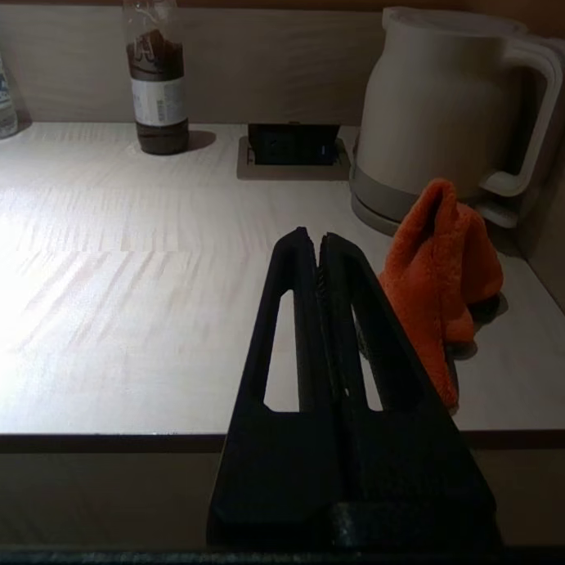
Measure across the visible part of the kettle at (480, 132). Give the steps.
True size: about 16.9 cm
Opposite edges: (363, 110), (554, 146)
Size in pixels = sqrt((554 - 363)^2 + (146 - 110)^2) = 194 px
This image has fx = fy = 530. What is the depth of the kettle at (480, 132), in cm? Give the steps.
Depth = focal length * true size / size in pixels = 530 * 16.9 / 194 = 46.2 cm
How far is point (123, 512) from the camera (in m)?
0.364
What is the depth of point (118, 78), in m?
0.707
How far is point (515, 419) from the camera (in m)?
0.340
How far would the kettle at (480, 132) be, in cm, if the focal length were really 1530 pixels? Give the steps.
Depth = focal length * true size / size in pixels = 1530 * 16.9 / 194 = 133.3 cm
